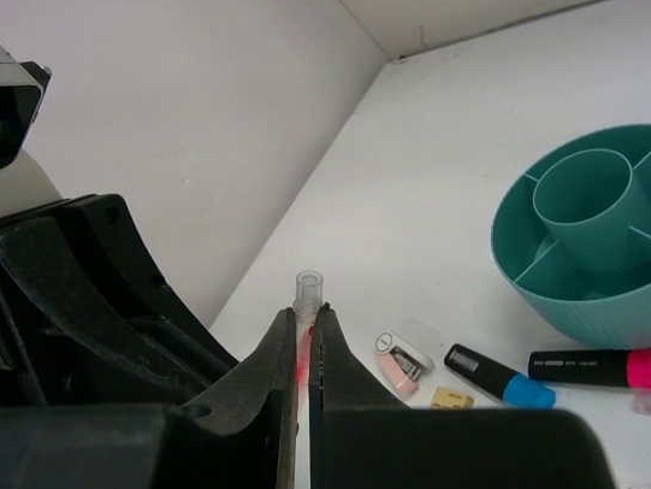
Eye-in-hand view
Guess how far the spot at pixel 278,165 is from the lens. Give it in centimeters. Depth: 88.4 centimeters.
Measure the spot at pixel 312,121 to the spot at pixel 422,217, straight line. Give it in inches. Just about 15.8 inches.
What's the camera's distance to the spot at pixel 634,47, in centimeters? That's 51.4 centimeters.
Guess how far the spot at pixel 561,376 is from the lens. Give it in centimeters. Looks like 35.2 centimeters.
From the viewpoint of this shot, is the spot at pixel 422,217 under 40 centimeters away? No.
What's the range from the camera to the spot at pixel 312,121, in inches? That's 35.8 inches.
